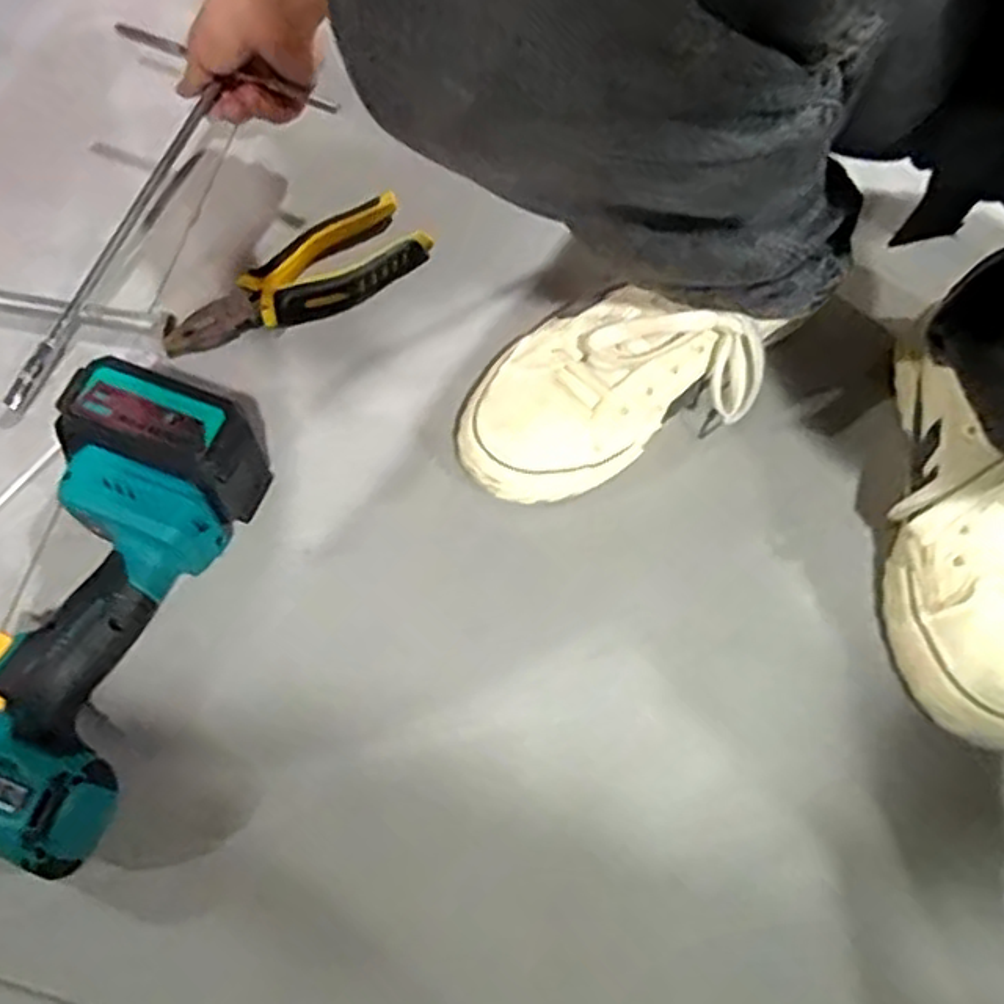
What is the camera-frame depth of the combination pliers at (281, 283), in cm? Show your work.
Edges: (170, 357), (421, 232)
Real span across the line of sight: about 18.9 cm
Span in the image = sqrt((421 - 170)^2 + (357 - 232)^2) = 280 px
Focal length: about 880 px
Depth = focal length * real span / span in the image = 880 * 18.9 / 280 = 59.4 cm
